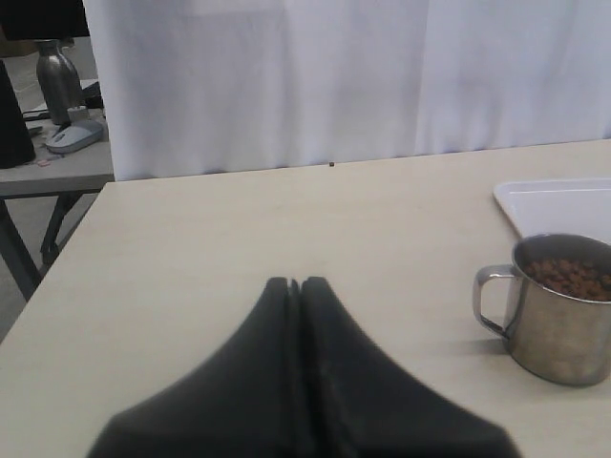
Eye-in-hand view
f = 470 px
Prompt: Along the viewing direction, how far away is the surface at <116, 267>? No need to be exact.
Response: Depth: 19 inches.

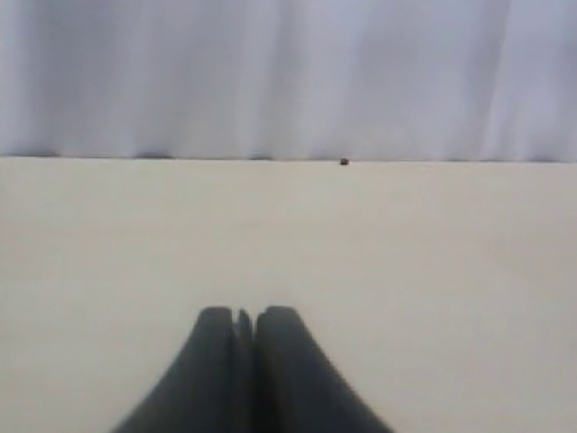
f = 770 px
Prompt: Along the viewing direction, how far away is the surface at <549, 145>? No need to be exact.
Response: Depth: 27 inches.

